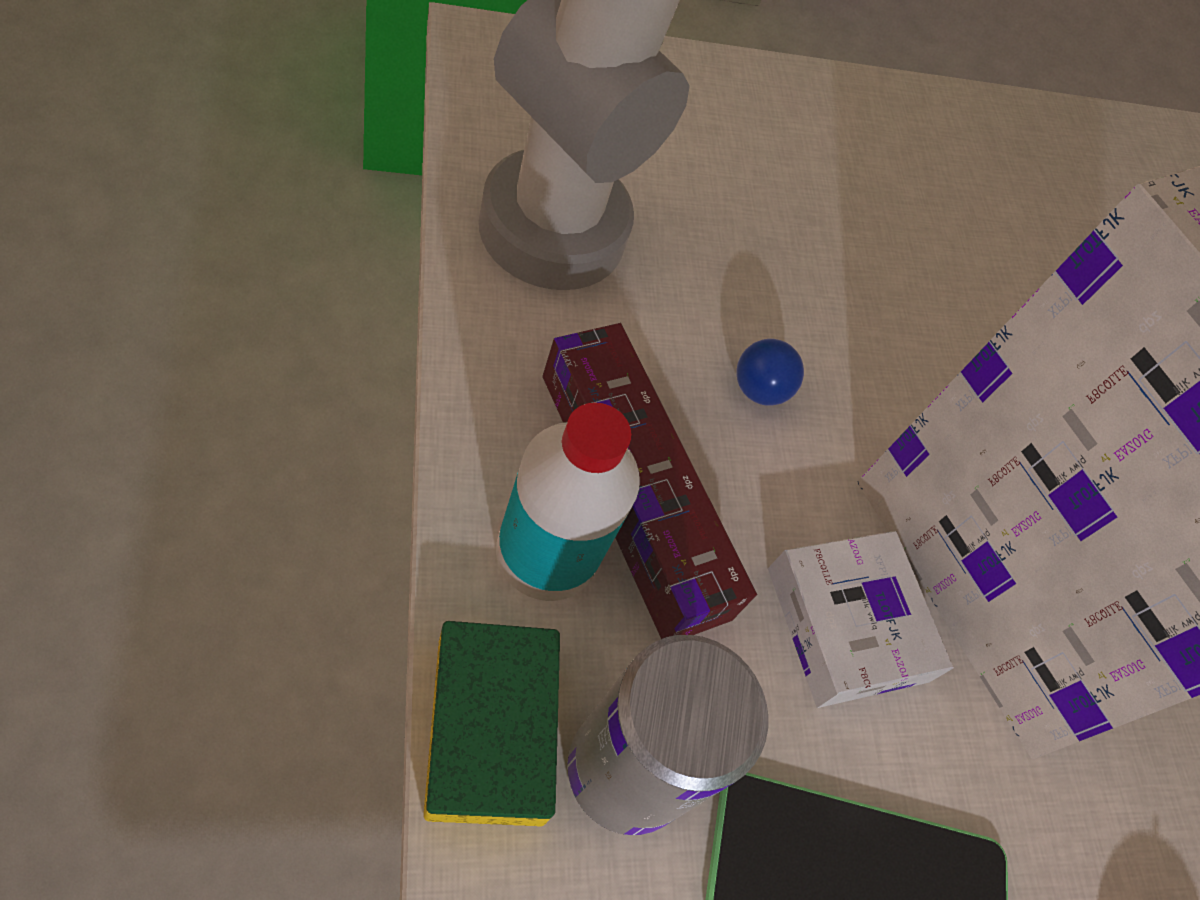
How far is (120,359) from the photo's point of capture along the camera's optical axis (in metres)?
1.422

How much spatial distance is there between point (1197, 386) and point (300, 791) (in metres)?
1.076

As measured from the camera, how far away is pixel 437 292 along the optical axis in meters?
0.650

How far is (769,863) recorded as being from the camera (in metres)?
0.512

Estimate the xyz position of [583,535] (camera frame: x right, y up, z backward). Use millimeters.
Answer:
(-8, -41, -489)

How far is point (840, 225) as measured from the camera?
2.491 ft

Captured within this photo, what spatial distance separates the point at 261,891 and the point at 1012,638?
0.928m

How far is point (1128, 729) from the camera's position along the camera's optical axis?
0.603 m

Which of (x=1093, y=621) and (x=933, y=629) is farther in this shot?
(x=933, y=629)

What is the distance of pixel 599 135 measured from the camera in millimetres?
547

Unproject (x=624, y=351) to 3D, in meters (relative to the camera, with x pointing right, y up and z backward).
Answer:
(0.015, 0.059, -0.604)

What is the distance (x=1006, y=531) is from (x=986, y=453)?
4.4 centimetres

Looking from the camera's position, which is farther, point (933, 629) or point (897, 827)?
point (933, 629)

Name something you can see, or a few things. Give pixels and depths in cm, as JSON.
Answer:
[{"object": "box", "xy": [858, 618], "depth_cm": 56.7}]

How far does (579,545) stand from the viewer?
499mm

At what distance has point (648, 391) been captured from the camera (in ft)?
1.948

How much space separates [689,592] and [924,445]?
0.541 ft
